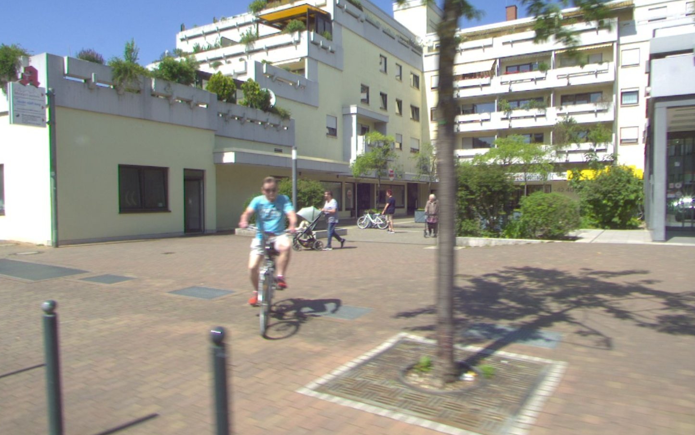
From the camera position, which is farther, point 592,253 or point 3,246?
point 3,246

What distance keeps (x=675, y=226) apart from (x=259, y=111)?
17.9 m

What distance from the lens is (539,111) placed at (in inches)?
1366

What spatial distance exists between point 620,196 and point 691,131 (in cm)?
291

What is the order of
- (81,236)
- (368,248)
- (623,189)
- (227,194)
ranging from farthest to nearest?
(227,194), (623,189), (81,236), (368,248)

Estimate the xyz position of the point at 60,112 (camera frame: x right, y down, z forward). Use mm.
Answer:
(-8330, -2945, 14256)

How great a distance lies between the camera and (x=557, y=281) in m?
7.49

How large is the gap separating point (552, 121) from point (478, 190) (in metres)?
25.1

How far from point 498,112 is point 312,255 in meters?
30.1

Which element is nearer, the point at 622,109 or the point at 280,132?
the point at 280,132

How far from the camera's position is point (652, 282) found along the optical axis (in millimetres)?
7119

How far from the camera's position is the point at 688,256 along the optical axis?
9388 millimetres

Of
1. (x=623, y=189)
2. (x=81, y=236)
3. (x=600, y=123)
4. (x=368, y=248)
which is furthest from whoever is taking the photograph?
(x=600, y=123)

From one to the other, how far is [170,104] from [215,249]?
23.0ft

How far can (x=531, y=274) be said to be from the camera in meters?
8.10

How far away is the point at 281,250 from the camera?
5.84 m

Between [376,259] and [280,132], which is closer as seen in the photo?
[376,259]

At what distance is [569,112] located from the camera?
33.6 meters

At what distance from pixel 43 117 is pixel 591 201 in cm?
1785

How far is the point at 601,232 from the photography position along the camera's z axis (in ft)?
51.2

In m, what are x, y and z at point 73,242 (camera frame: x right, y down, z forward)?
(-8.16, 0.71, 14.63)

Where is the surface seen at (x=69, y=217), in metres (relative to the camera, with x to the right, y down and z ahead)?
(-8.21, -0.01, 14.52)

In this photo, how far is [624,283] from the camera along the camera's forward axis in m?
7.10
